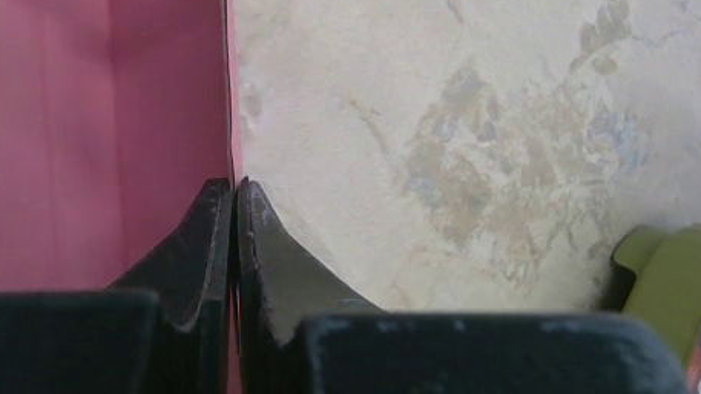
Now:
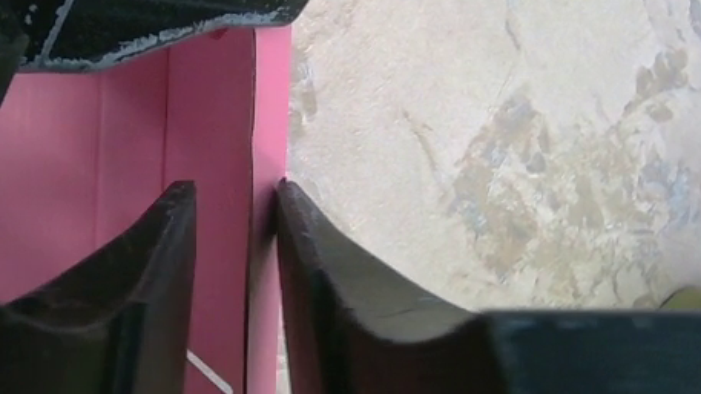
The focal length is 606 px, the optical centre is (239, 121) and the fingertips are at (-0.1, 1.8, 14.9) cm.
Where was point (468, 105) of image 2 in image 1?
[415, 84]
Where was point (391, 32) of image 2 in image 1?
[331, 24]
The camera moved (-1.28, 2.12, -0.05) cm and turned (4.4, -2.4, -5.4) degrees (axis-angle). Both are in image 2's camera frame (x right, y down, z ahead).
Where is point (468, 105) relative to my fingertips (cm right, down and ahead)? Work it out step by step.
Same point in image 1: (415, 84)
Lens distortion: small
With the camera's turn undone = (415, 84) rotated by (-4.4, 2.4, 5.4) degrees = (443, 148)
Disparity in y = 148 - 105 = 43 px
Pixels from centre = 148 - 121 = 27 px
Depth = (focal length · move down - pixels from centre · move ahead) / disparity = (606 · 2.12 - 27 · (-0.05)) / 43 = (1284.72 - (-1.35)) / 43 = 1286.07 / 43 = 29.9 cm
Right of the camera = (x - centre x) · depth / focal length = (468 - 239) · 29.9 / 606 = 11.3 cm
Down from the camera = (y - centre y) · depth / focal length = (105 - 121) · 29.9 / 606 = -0.8 cm
From the fingertips = (right, down, depth) - fingertips = (11.3, -0.8, 29.9) - (-0.1, 1.8, 14.9) = (11.4, -2.6, 15.0) cm
Between the fingers? no
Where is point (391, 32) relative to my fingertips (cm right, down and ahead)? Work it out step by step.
Same point in image 1: (331, 24)
Lens distortion: small
With the camera's turn undone = (331, 24) rotated by (-4.4, 2.4, 5.4) degrees = (363, 81)
Disparity in y = 81 - 32 = 49 px
Pixels from centre = 81 - 121 = -40 px
Depth = (focal length · move down - pixels from centre · move ahead) / disparity = (606 · 2.12 - (-40) · (-0.05)) / 49 = (1284.72 - 2) / 49 = 1282.72 / 49 = 26.2 cm
Right of the camera = (x - centre x) · depth / focal length = (391 - 239) · 26.2 / 606 = 6.6 cm
Down from the camera = (y - centre y) · depth / focal length = (32 - 121) · 26.2 / 606 = -3.8 cm
From the fingertips = (right, down, depth) - fingertips = (6.6, -3.8, 26.2) - (-0.1, 1.8, 14.9) = (6.7, -5.6, 11.3) cm
Between the fingers? no
